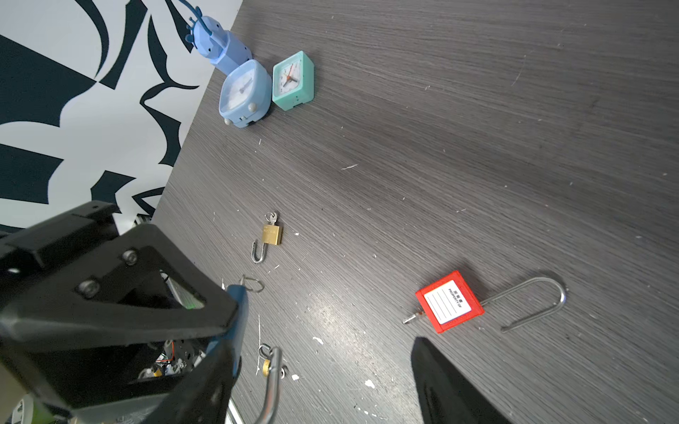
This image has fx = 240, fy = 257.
If the photo is trimmed a little at a time from the top, which of the pale blue clock near x=242, y=92 or the brass padlock near x=272, y=235 gets cut off first?
Answer:
the pale blue clock
If the items were listed from top to bottom as they appear in the image, would the pale blue clock near x=242, y=92 come before the brass padlock near x=272, y=235?
Answer:
yes
Fill the blank with left or right so the sentence is incorrect for the camera view: 'The gripper is not to the ___ of the mint clock near x=294, y=80.'
Answer:
right
If a tool sits on the right side of the mint clock near x=294, y=80 in the camera's view and pushes it sideways, will the mint clock near x=294, y=80 move away from the gripper?
Answer:
yes
If the pale blue clock near x=242, y=92 slid a bit rightward in the camera's view, would the room between it and the gripper become larger or smaller?
Answer:
smaller
